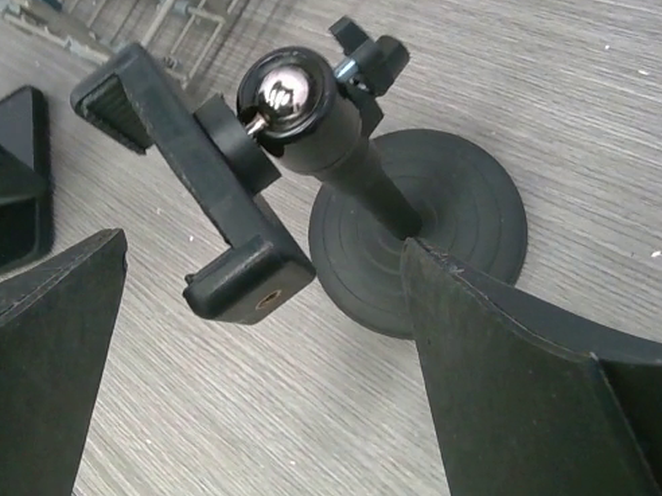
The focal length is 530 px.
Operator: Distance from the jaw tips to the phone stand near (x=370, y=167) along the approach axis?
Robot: The phone stand near (x=370, y=167) lies ahead of the gripper tips, along the gripper axis, by 34 millimeters.
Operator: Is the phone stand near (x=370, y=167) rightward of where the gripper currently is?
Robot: Yes.
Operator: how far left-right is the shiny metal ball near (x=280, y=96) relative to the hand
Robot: Measured sideways from the fingers, the position of the shiny metal ball near (x=280, y=96) is 5 millimeters right.
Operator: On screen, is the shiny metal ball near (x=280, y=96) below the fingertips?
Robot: No.
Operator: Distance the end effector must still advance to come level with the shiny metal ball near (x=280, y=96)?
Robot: The along-axis distance from the fingertips to the shiny metal ball near (x=280, y=96) works out to 19 millimeters.
